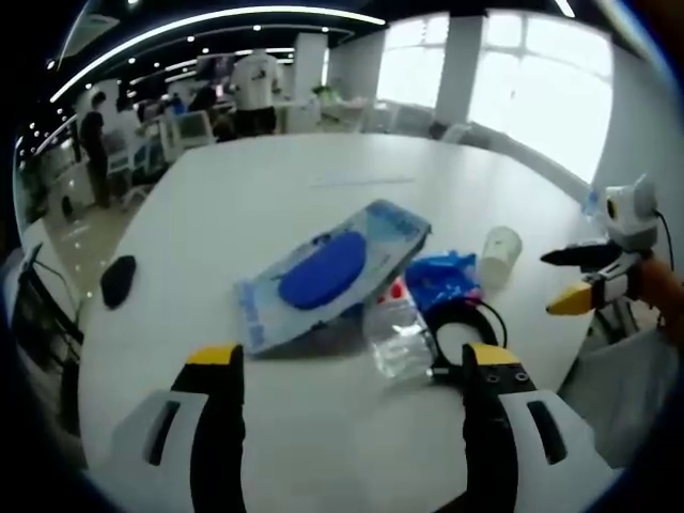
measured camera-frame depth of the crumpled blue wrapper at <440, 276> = 28.1 cm
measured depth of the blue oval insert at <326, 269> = 22.4 cm
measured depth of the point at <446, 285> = 28.0 cm
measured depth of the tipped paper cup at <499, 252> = 27.9 cm
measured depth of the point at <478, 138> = 218.1 cm
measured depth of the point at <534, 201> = 69.2 cm
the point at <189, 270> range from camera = 26.0 cm
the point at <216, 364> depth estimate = 7.4 cm
